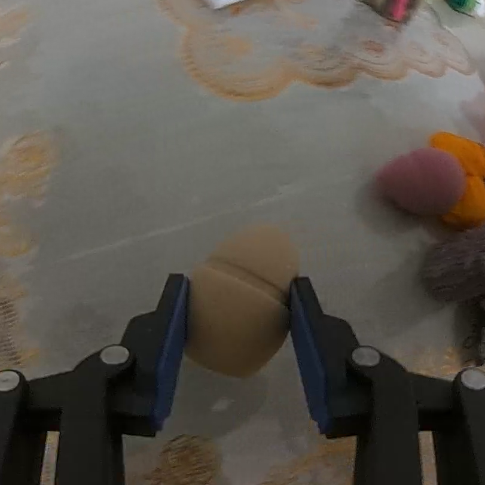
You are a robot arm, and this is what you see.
Operator: Is the tan makeup sponge sitting left or right of the orange cloth at (475, 206) in the photo?
(A) right
(B) left
Robot: B
Operator: Does the tan makeup sponge have a width smaller than 5 cm?
(A) Yes
(B) No
Robot: A
Operator: When the tan makeup sponge is the comparison point, does the orange cloth at (475, 206) sit farther from the camera or closer to it?
(A) closer
(B) farther
Robot: B
Operator: Is the orange cloth at (475, 206) located up or down from the tan makeup sponge, as seen in the picture?
(A) up
(B) down
Robot: A
